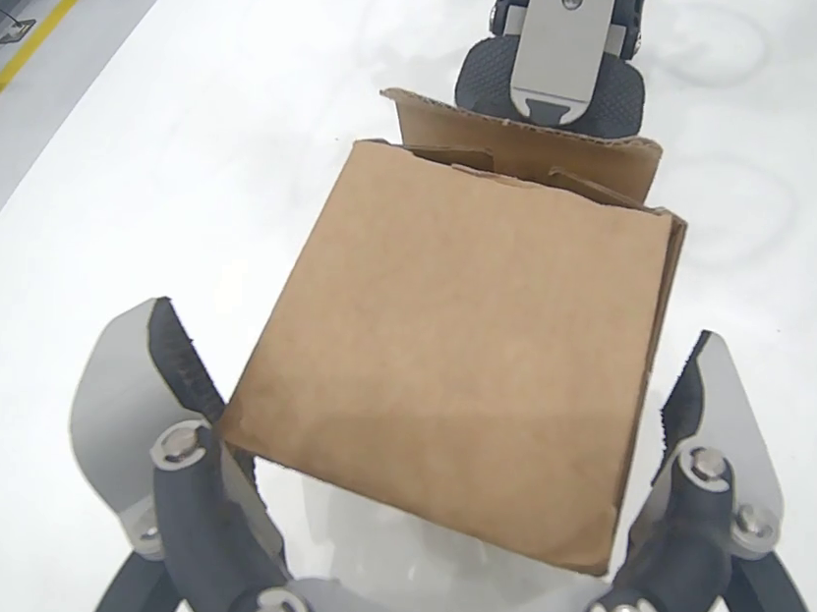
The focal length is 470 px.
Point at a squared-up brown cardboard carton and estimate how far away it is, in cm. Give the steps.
Location: (455, 353)
Opposite edges: (288, 278), (650, 364)
Span in pixels = sqrt((650 - 288)^2 + (364 - 278)^2) = 372 px
Actual span ≈ 8.2 cm
Distance from the camera = focal length * actual span / span in pixels = 470 * 8.2 / 372 = 10.4 cm
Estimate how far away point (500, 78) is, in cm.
14.3
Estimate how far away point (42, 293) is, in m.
0.220
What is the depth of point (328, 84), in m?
0.265
